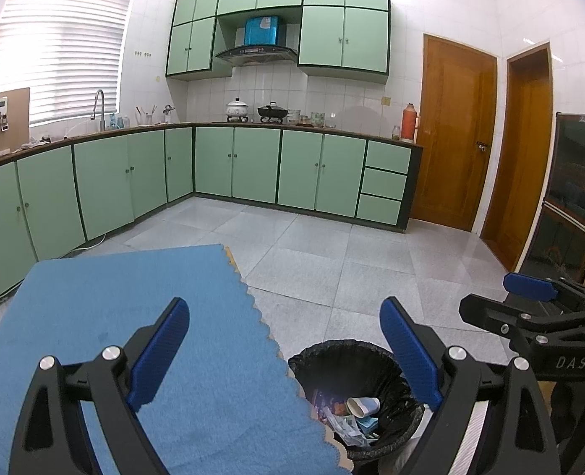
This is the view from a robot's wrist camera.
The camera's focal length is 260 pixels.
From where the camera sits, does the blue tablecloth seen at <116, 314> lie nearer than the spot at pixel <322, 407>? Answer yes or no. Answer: yes
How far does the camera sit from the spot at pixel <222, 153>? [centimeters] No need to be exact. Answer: 235
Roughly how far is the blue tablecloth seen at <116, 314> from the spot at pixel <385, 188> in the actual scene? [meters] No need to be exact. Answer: 2.10
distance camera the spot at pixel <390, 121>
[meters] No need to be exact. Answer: 2.31
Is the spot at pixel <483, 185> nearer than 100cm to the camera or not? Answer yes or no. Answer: no
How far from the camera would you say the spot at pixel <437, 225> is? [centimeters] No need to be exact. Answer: 248
